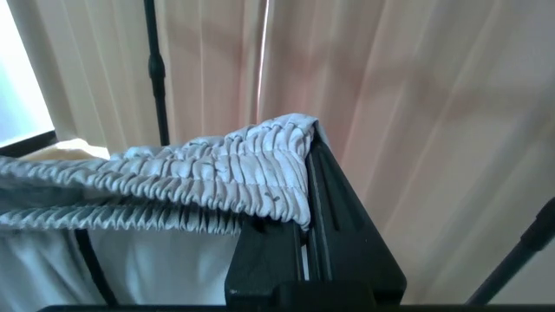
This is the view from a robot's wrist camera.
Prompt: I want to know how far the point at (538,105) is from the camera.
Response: 1.8 feet.

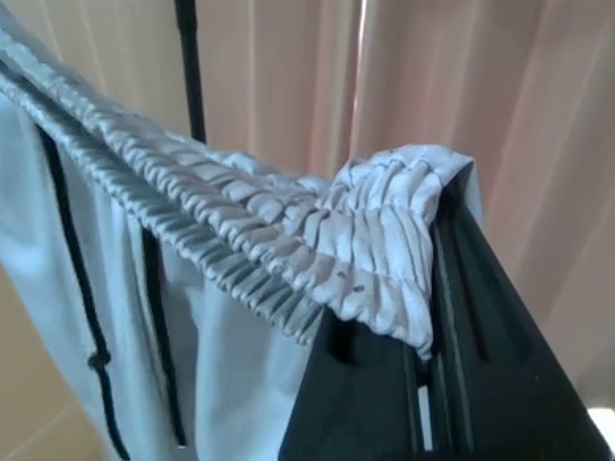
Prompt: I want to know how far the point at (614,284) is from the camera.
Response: 2.8 feet.

